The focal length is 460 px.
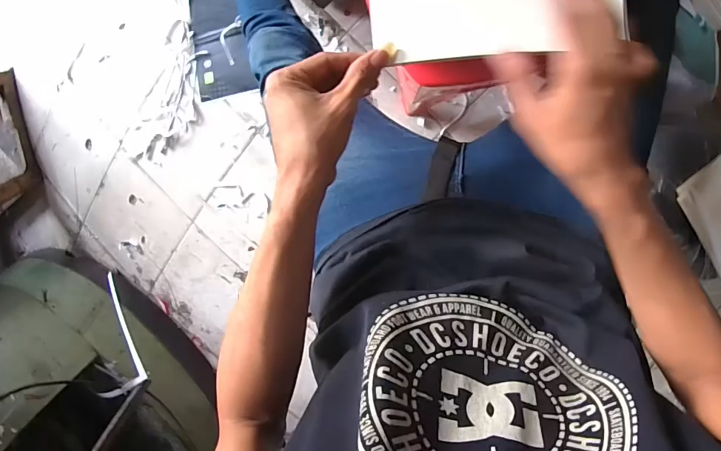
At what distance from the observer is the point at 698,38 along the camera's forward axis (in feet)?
2.025

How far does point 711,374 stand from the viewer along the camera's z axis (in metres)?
0.283

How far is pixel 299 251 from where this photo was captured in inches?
14.24

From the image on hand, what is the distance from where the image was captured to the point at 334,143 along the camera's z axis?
13.47 inches

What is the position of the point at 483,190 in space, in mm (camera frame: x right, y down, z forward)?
(124, -36, 445)

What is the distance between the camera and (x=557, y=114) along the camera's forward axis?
0.275 metres

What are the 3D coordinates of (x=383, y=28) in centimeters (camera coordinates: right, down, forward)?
(1.2, -16.2, 35.2)

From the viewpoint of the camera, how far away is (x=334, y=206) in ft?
1.626

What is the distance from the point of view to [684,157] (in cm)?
63.1

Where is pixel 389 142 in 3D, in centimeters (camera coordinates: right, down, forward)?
(3.1, -9.4, 51.1)

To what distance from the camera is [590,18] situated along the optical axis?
0.840ft

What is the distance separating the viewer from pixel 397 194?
1.551ft
